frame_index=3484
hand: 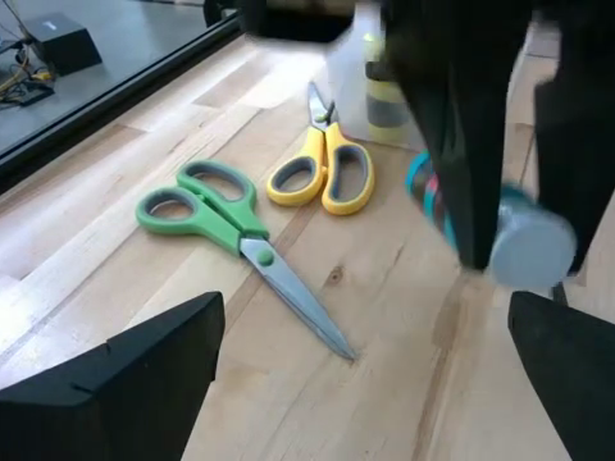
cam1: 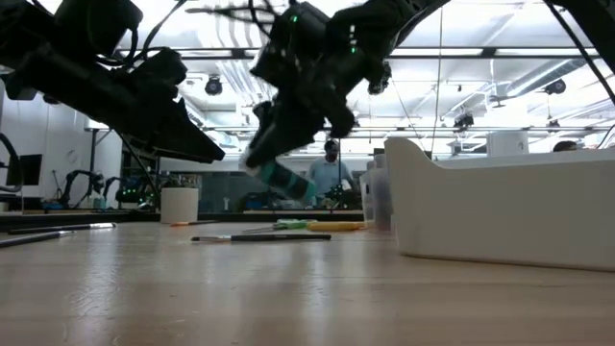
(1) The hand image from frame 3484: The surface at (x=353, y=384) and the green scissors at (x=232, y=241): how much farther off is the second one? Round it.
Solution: 7 centimetres.
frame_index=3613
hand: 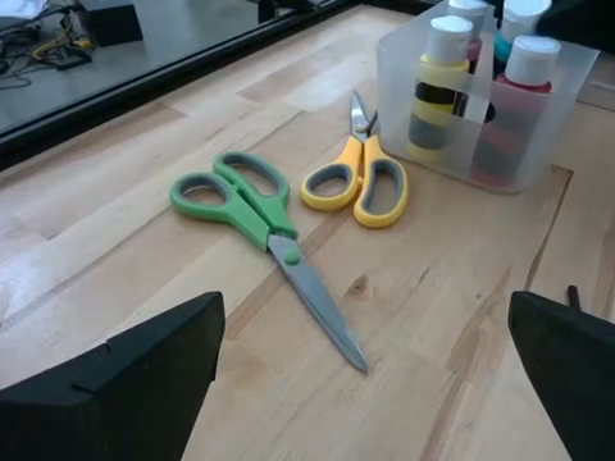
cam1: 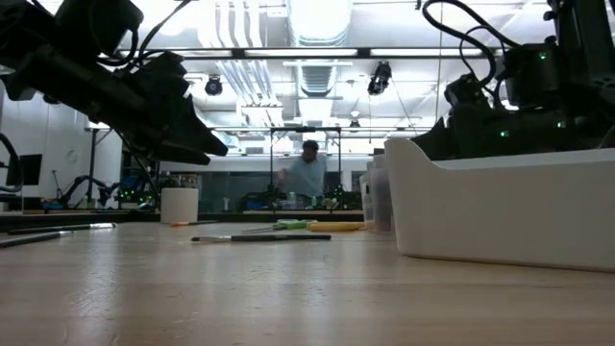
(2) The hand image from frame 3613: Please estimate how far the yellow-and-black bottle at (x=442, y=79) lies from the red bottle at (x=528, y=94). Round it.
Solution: 6 centimetres.
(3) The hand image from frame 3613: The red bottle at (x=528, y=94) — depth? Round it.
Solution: 25 centimetres.
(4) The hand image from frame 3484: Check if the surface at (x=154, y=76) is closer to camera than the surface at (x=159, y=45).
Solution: Yes.
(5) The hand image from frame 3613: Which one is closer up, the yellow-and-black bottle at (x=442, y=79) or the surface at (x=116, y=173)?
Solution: The yellow-and-black bottle at (x=442, y=79).
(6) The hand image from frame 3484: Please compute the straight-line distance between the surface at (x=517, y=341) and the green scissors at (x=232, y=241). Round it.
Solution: 19 centimetres.
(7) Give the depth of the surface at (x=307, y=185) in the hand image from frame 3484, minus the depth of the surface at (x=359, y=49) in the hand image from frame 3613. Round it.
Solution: -23 centimetres.
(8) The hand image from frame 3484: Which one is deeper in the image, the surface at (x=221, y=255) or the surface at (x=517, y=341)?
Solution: The surface at (x=221, y=255).
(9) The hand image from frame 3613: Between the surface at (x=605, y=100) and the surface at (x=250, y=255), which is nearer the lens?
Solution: The surface at (x=250, y=255).
